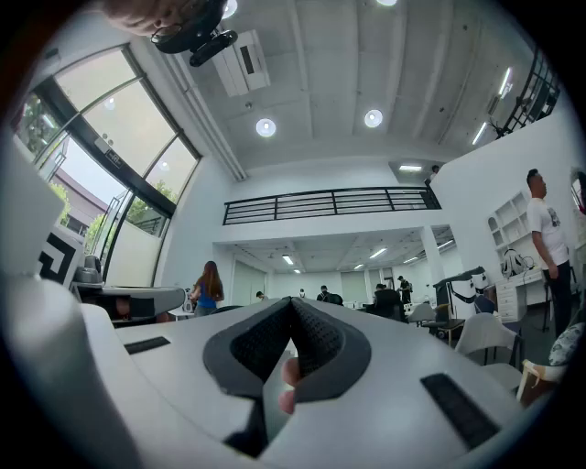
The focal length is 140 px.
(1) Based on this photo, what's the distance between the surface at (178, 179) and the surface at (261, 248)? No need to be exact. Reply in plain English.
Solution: Roughly 10 feet in a straight line.
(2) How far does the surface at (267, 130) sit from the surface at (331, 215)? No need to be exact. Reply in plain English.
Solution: Around 9 feet, point to point.
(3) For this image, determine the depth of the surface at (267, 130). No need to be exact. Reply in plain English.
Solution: Approximately 10 feet.
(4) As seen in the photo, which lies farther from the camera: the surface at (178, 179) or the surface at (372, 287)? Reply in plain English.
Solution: Probably the surface at (372, 287).
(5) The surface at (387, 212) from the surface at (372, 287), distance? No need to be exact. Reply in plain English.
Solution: Looks like 16 feet.
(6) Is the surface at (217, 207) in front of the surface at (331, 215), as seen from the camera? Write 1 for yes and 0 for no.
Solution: 0
